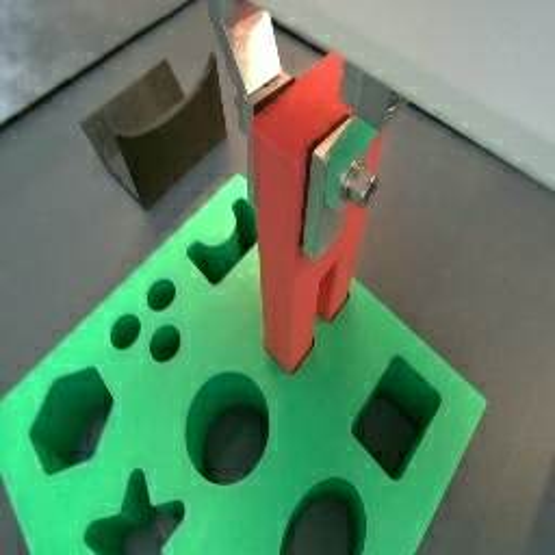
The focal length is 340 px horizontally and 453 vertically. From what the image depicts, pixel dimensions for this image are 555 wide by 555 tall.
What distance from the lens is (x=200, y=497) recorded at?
19.3 centimetres

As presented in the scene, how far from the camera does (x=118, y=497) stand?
0.20 m

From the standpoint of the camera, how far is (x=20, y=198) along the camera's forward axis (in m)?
0.38

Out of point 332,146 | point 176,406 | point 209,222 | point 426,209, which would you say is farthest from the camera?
point 426,209

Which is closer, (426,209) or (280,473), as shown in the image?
(280,473)

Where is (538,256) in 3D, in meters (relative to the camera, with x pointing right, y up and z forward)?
(0.242, 0.016, 0.303)

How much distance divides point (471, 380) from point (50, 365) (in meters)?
0.31

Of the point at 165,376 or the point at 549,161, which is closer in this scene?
the point at 549,161

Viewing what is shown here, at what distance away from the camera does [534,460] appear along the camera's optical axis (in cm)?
23.4

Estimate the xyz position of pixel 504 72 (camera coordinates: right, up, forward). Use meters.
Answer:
(0.042, 0.028, 0.061)

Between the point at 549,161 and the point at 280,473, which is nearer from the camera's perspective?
the point at 549,161

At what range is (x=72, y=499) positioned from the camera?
196mm

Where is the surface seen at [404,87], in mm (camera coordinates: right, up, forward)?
(29, 31, 73)

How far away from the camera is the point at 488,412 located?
9.82 inches

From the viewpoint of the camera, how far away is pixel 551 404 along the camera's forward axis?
24.9 cm

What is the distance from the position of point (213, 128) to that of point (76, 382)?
0.799 ft

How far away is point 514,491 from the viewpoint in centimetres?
22.7

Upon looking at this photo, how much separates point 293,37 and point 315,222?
0.43 m

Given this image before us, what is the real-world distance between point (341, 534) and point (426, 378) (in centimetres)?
9.4

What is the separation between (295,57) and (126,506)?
0.43 meters

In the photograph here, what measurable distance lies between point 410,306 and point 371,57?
0.24 meters

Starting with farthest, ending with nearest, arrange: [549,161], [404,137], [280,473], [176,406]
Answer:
[404,137], [176,406], [280,473], [549,161]

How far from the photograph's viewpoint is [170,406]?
0.22 metres
